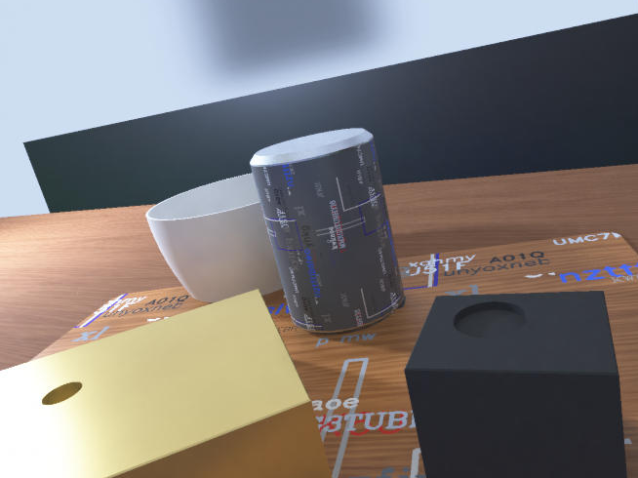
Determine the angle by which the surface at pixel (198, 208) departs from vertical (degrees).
5
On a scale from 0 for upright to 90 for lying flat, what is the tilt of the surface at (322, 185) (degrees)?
0
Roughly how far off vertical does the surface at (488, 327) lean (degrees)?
90
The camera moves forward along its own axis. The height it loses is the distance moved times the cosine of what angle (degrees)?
73
